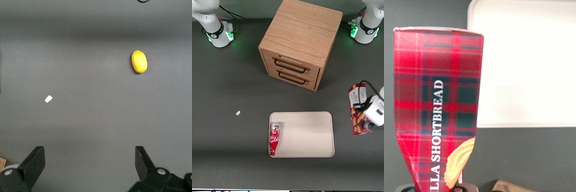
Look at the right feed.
Give me the depth of the spot at pixel 443,149. In cm, please.
Answer:
Estimated at 10.9 centimeters.
Compute the depth of the tray at 537,58 in camera coordinates. In cm, please.
Answer:
It's roughly 47.8 centimeters from the lens.
Would the spot at pixel 493,25 be farther from the viewpoint than the spot at pixel 472,81? Reply YES or NO.
Answer:
YES
How far would I have to move to get from the spot at pixel 493,25 to the box at 438,110 in a straight line? In cm, please.
Answer:
Just about 37.1 centimeters.
